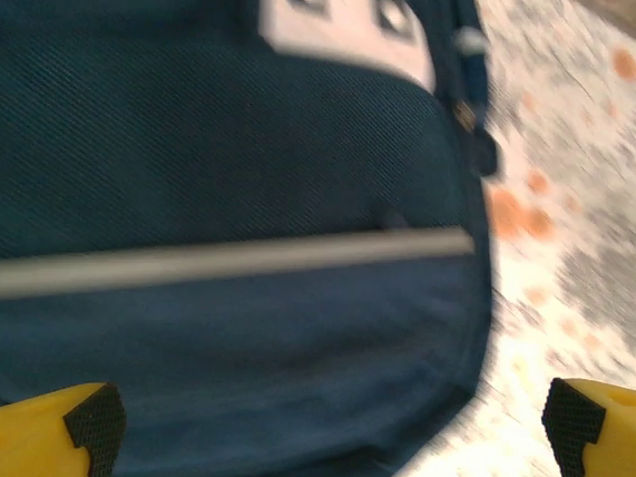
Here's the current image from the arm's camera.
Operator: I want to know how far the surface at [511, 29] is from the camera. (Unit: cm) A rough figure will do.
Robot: Its depth is about 42 centimetres.
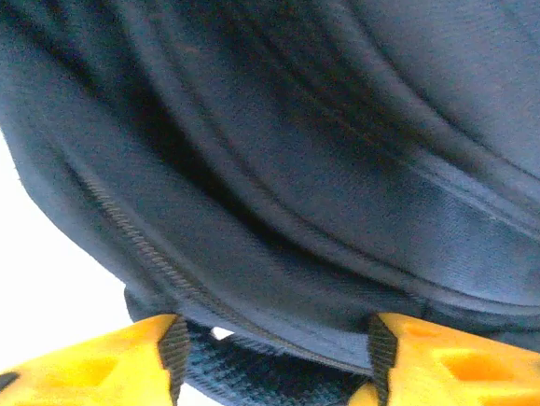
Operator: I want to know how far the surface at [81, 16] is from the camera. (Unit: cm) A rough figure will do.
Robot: Its depth is about 7 centimetres.
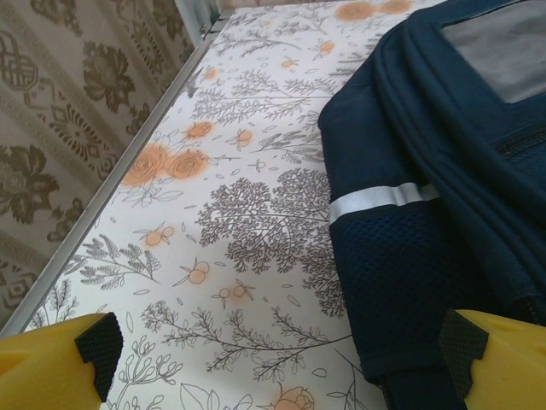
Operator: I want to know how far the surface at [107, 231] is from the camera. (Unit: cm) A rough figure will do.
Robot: Its depth is about 24 centimetres.
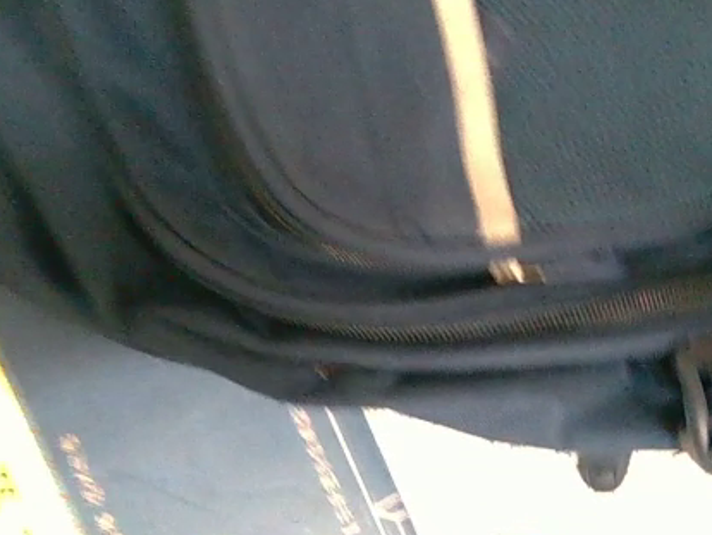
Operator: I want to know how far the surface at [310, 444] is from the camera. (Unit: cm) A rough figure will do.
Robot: Its depth is about 20 centimetres.
